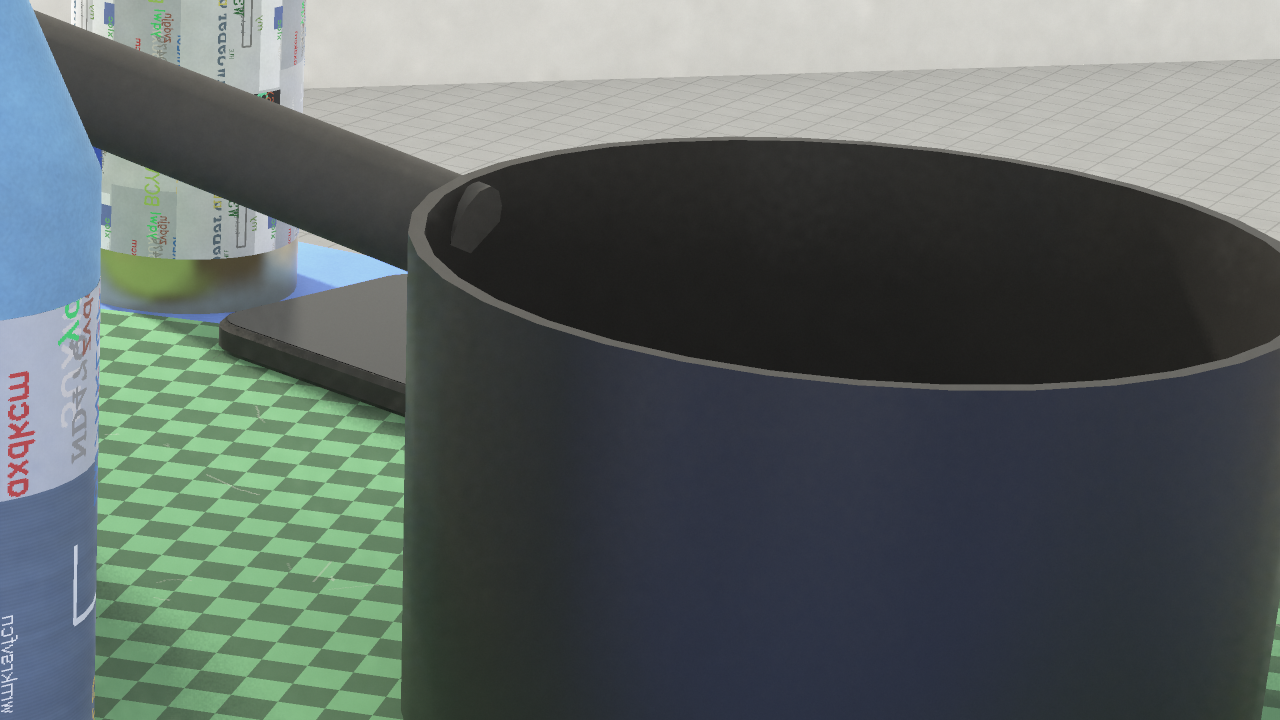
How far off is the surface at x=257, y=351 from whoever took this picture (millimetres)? 855
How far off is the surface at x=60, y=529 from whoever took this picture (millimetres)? 546
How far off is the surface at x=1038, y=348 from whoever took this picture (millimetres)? 716
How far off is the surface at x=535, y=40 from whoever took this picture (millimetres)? 4286
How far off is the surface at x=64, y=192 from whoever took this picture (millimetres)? 530
